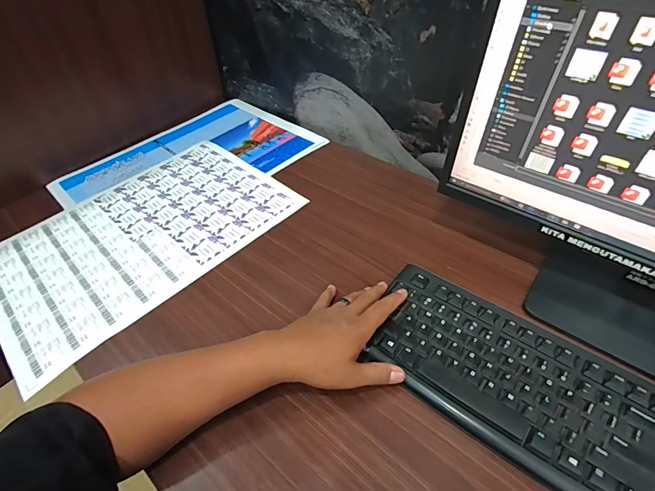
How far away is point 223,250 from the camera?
0.578 m

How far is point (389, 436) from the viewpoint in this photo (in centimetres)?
38.7

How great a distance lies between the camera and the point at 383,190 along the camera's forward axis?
0.677 meters

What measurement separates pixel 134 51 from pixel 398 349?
756 mm

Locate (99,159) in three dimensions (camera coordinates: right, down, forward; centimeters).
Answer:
(-49.5, -18.6, 76.8)

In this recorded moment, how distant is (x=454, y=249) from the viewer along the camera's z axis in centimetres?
57.3

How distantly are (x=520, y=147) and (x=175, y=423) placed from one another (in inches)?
18.39

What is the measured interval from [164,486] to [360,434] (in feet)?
0.658

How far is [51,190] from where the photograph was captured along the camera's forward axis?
0.692m

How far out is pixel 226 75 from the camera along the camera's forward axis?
0.929 m

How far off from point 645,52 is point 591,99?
1.93 inches

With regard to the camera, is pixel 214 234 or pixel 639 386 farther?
pixel 214 234

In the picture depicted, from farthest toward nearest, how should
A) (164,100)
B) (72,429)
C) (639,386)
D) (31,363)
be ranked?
(164,100)
(31,363)
(639,386)
(72,429)

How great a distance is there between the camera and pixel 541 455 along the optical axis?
0.365 meters

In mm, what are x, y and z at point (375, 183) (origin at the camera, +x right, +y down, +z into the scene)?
(84, -113, 692)

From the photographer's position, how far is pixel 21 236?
24.07 inches

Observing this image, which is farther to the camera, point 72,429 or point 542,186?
point 542,186

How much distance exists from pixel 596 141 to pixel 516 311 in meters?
0.206

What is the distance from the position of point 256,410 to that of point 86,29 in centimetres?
75.3

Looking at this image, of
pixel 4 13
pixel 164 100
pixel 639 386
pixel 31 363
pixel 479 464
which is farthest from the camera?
pixel 164 100

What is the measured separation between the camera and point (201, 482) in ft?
1.171

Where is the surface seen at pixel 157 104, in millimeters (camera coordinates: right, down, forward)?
(-386, -320, 817)
